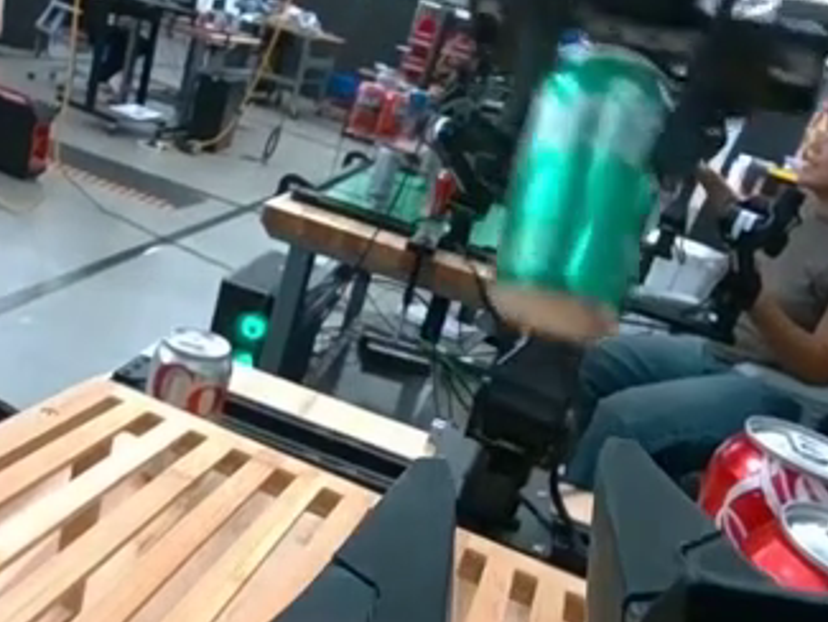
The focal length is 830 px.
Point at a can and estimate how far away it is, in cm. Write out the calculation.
Location: (189, 373)
Opposite edges: (154, 364), (231, 379)
Apparent size = sqrt((231 - 154)**2 + (379 - 364)**2) = 78 px
Actual size ~ 6.3 cm
Distance = focal length * actual size / apparent size = 830 * 6.3 / 78 = 67.0 cm
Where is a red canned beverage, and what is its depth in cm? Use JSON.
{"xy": [778, 465], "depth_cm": 31.9}
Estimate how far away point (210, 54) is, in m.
5.667
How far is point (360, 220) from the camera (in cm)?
186.7
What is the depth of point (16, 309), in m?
2.909
